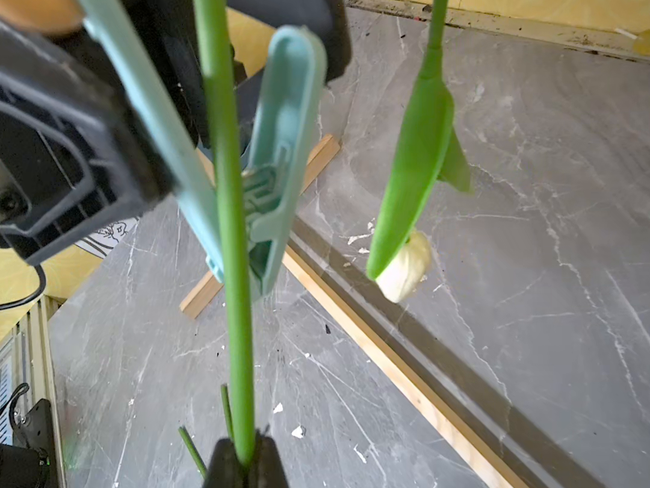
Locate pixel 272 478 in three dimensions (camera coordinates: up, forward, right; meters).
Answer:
(-0.041, 0.077, -0.011)

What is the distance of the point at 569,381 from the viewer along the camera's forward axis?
0.325m

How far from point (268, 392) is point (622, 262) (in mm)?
299

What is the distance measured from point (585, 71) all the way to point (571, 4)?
0.270ft

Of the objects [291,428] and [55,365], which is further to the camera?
[55,365]

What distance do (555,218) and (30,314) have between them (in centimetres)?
78.5

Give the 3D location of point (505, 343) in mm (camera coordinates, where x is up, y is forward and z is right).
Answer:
(-69, 350, 131)

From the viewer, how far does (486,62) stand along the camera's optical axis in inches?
19.17

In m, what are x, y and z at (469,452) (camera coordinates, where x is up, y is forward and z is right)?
(-0.121, 0.285, 0.085)

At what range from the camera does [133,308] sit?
21.48 inches

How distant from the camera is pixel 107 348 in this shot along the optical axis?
0.529m

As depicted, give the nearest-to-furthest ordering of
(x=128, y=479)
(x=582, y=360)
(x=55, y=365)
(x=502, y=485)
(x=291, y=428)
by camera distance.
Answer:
(x=502, y=485) → (x=582, y=360) → (x=291, y=428) → (x=128, y=479) → (x=55, y=365)

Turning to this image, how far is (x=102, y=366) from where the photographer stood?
51.9 cm

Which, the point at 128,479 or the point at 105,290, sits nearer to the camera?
the point at 128,479

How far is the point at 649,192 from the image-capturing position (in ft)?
1.192

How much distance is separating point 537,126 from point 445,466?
29.1cm

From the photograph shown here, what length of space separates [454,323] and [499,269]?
0.056 meters

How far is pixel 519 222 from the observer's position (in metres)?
0.390

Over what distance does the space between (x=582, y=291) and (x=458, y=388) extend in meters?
0.111

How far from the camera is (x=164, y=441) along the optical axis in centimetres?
42.6

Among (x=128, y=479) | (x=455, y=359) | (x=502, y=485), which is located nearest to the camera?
(x=502, y=485)

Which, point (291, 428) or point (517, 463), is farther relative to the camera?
point (291, 428)

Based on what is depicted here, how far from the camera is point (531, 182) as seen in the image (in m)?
0.403
